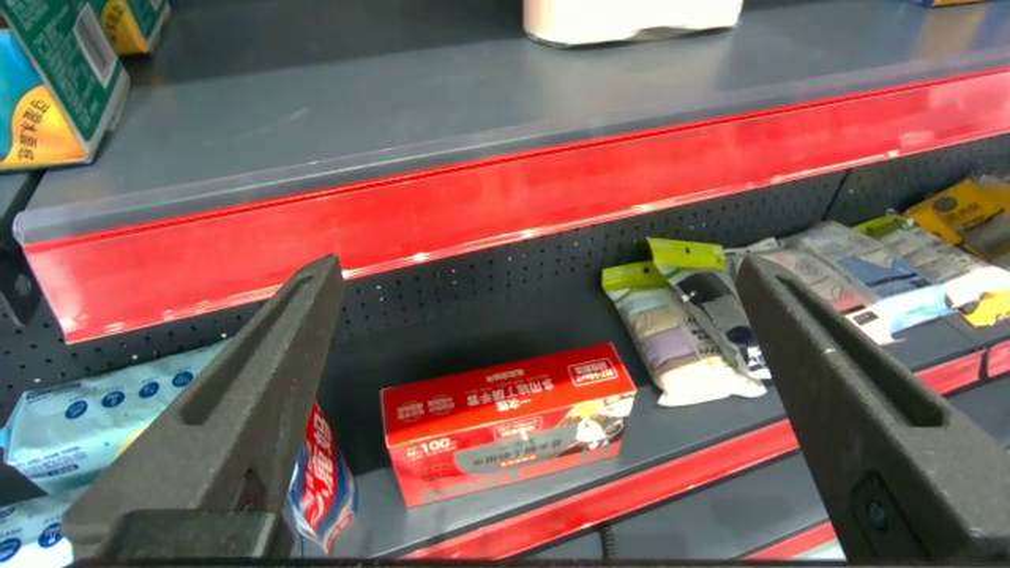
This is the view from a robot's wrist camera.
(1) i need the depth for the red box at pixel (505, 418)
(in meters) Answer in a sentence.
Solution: The estimated depth of the red box at pixel (505, 418) from the camera is 0.474 meters.
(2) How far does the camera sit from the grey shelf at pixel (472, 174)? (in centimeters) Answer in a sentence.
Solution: The grey shelf at pixel (472, 174) appears at a camera distance of 22.8 centimeters.
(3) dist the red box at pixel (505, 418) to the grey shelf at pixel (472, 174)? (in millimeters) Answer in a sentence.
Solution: The distance from the red box at pixel (505, 418) to the grey shelf at pixel (472, 174) is 298 millimeters.
